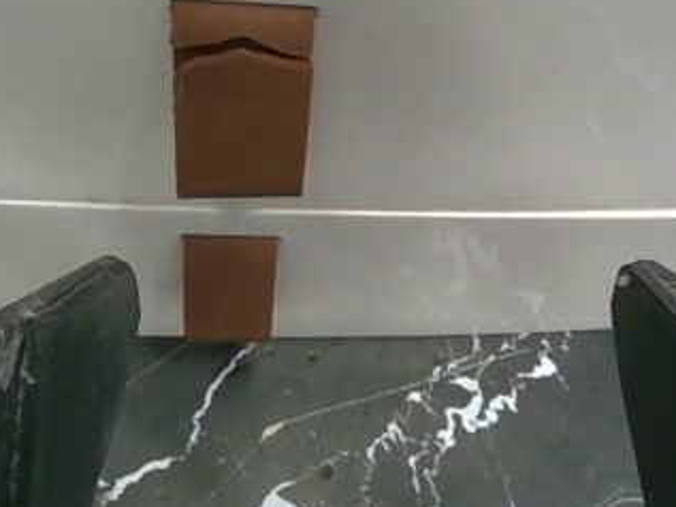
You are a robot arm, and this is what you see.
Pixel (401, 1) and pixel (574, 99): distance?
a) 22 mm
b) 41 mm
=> b) 41 mm
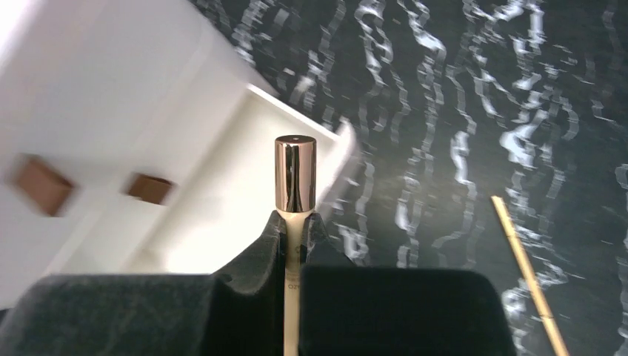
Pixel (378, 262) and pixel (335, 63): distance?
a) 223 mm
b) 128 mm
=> a) 223 mm
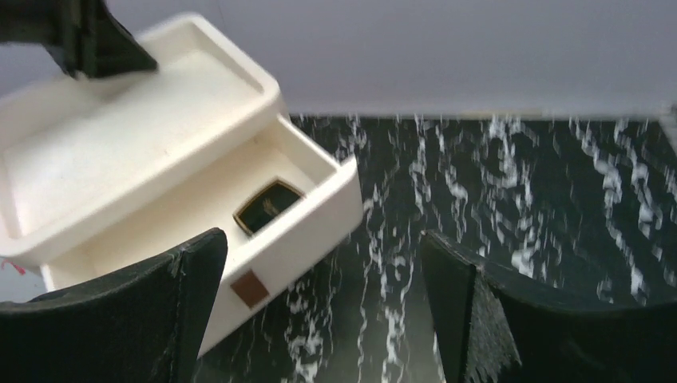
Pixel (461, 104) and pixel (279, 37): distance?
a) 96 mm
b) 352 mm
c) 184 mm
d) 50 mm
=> b) 352 mm
